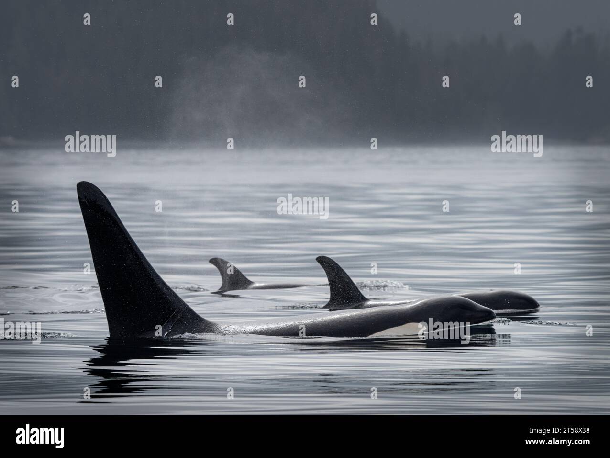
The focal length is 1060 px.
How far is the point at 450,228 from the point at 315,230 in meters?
4.87

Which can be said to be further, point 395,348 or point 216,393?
point 395,348

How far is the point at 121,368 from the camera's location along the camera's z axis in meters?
12.5

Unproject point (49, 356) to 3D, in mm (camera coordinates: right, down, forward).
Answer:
(-3346, 1667, 13853)

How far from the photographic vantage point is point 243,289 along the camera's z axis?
947 inches

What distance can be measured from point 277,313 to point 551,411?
9.13 m

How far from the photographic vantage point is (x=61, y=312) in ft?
61.1

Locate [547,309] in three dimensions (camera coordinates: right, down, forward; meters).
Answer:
(4.40, 1.46, 19.24)

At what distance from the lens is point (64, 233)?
117 feet

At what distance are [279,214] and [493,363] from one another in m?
36.4

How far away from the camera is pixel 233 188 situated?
74.6 meters

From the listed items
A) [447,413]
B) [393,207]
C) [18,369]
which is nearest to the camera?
[447,413]

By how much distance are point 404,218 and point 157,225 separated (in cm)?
1002

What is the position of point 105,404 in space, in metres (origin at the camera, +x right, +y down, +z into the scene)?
(-2.02, 1.77, 10.75)

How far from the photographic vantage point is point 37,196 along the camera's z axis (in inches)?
2418

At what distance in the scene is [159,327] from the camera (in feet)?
46.2

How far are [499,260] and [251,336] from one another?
1431 cm

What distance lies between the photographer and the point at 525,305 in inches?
770

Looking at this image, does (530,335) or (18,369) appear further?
(530,335)

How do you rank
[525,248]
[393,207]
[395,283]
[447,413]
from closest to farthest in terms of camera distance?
[447,413]
[395,283]
[525,248]
[393,207]

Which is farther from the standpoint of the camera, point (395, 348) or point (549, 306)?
point (549, 306)

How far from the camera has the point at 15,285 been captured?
2257 cm

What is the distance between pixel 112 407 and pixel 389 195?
171ft
